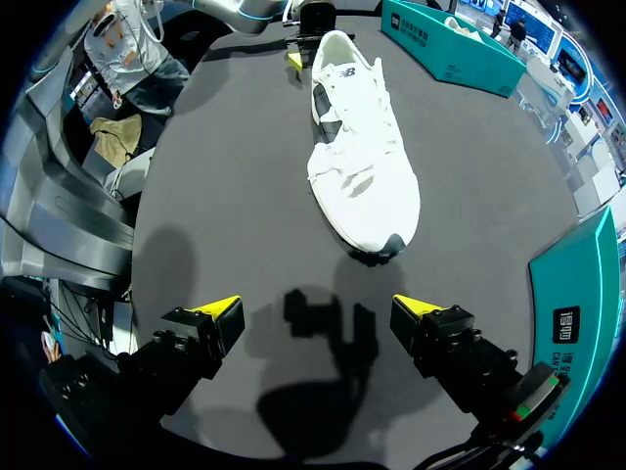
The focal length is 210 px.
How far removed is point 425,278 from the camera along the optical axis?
0.201m

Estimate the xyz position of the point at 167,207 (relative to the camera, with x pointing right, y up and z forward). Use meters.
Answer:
(-0.230, 0.028, 0.257)

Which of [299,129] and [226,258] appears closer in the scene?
[226,258]

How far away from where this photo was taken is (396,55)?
0.366 m

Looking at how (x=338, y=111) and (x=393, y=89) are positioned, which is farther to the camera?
(x=393, y=89)

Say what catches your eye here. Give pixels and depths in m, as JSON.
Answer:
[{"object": "shoe", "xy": [362, 166], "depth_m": 0.171}]

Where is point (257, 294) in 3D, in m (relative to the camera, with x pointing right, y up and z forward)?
(-0.065, -0.074, 0.209)

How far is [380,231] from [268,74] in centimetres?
40.7

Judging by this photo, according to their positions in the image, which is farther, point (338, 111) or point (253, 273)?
point (253, 273)

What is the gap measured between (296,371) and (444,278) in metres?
0.191

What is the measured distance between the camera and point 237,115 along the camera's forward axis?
0.307 metres

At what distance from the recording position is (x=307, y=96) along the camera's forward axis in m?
0.309

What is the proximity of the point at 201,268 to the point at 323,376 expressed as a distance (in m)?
0.188

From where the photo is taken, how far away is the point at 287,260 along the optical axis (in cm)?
21.9

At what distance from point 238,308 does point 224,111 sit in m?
0.363

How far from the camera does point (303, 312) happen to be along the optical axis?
0.655 feet

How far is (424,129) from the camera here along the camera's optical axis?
270 millimetres

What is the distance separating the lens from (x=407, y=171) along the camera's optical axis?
17.3cm
